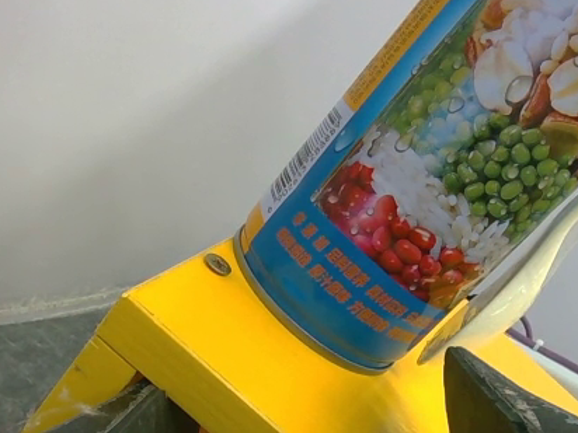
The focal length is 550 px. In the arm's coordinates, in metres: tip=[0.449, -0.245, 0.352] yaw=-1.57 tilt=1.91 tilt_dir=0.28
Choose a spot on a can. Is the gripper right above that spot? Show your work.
Can: at (535, 62)
Spot straight below the gripper: (321, 359)
Error right in the image ~ -0.010 m (measured parallel to the ground, though from here the point appears right of the landing spot)
Error up in the image ~ -0.004 m
Image right, in the arm's axes = (cos(yaw), sin(yaw)) = (cos(-1.57), sin(-1.57)) = (0.001, -1.000)
Image up, in the arm's axes = (-sin(yaw), cos(yaw)) = (1.000, 0.001)
Move = error right * image right + error up * image up = -0.010 * (0.001, -1.000) + (-0.004) * (1.000, 0.001) = (-0.004, 0.010) m
Target = tip + move = (0.449, -0.245) + (-0.004, 0.010) = (0.445, -0.235) m
Length of the move = sqrt((-0.004)**2 + 0.010**2) = 0.011 m
Lined up (within 0.02 m)? 0.011 < 0.02, so yes
